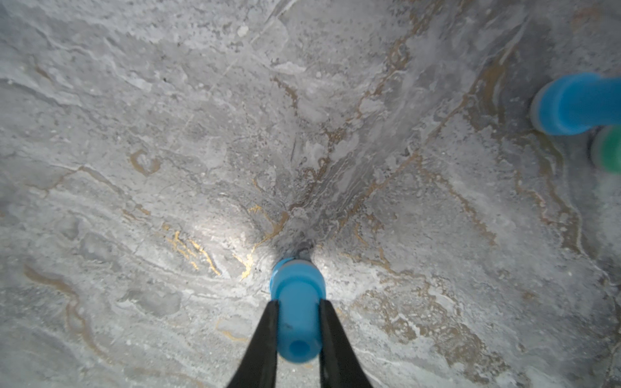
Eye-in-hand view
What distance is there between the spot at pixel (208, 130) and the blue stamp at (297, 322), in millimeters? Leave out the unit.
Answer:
91
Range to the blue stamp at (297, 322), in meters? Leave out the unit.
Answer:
0.078
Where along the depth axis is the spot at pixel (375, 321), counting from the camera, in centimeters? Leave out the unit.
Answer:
13.9
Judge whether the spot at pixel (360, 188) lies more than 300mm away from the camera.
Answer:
nope
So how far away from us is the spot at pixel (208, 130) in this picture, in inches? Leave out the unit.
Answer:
4.3
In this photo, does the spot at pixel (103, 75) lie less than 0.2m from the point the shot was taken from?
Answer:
yep
